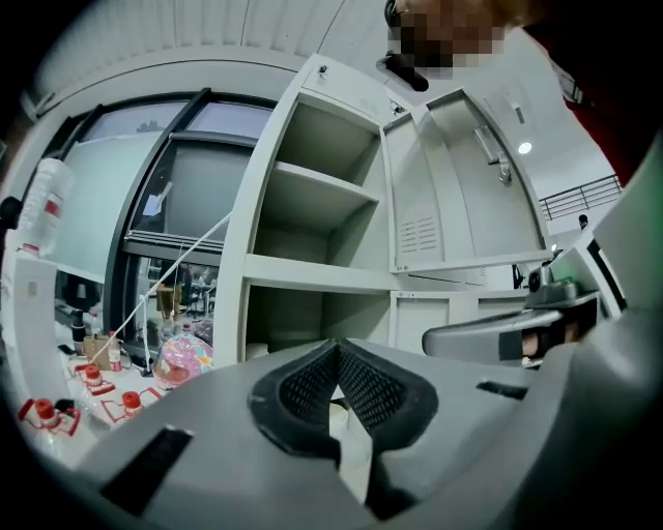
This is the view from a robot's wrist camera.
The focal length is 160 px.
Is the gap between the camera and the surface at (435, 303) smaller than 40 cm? Yes.
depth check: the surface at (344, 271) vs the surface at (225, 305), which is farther The surface at (344, 271).
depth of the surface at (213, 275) 79.1 cm.
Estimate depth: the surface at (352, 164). 51.8 cm.
